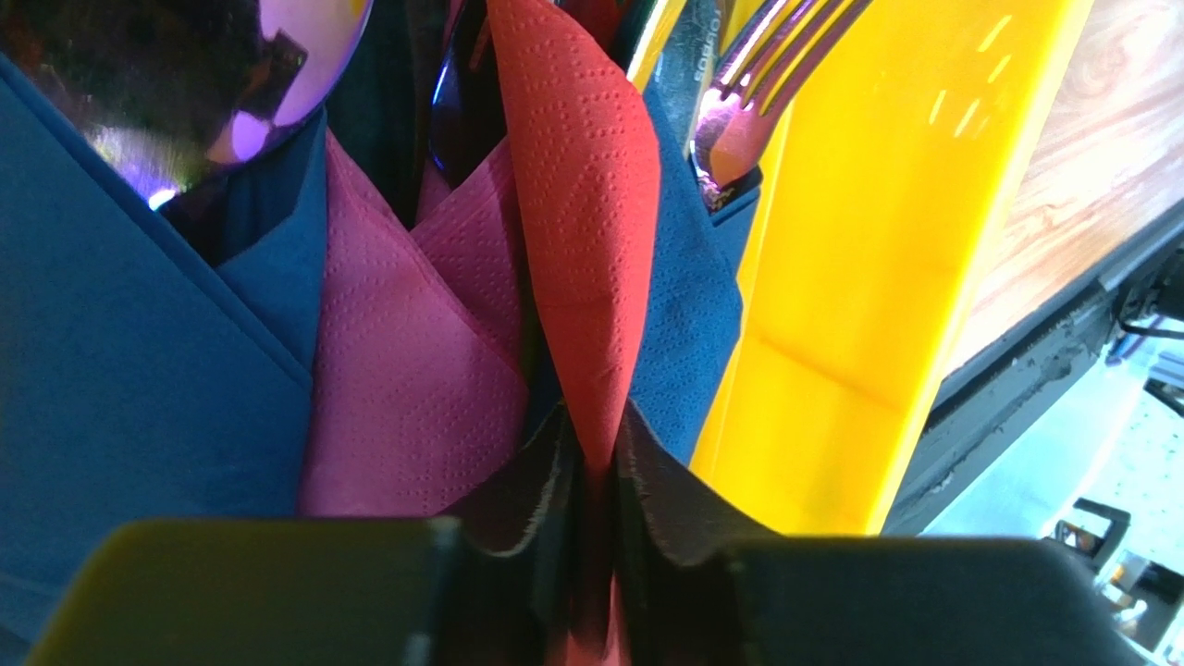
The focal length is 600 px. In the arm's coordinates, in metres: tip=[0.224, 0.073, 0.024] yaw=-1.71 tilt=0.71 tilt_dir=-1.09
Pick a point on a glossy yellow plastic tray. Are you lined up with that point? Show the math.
Glossy yellow plastic tray: pixel (894, 163)
Going straight down, the gripper lands at: (591, 410)
Error right in the image ~ 0.081 m
Error up in the image ~ 0.056 m
Image right, in the arm's axes = (cos(yaw), sin(yaw)) = (cos(-1.71), sin(-1.71)) = (-0.139, -0.990)
Image up, in the arm's axes = (-sin(yaw), cos(yaw)) = (0.990, -0.139)
Move = error right * image right + error up * image up = 0.081 * (-0.139, -0.990) + 0.056 * (0.990, -0.139) = (0.044, -0.088) m
Goal = tip + move = (0.224, 0.073) + (0.044, -0.088) = (0.268, -0.015) m
Distance to move = sqrt(0.044**2 + (-0.088)**2) = 0.098 m
Lined up (within 0.02 m)? 0.098 >= 0.02, so no
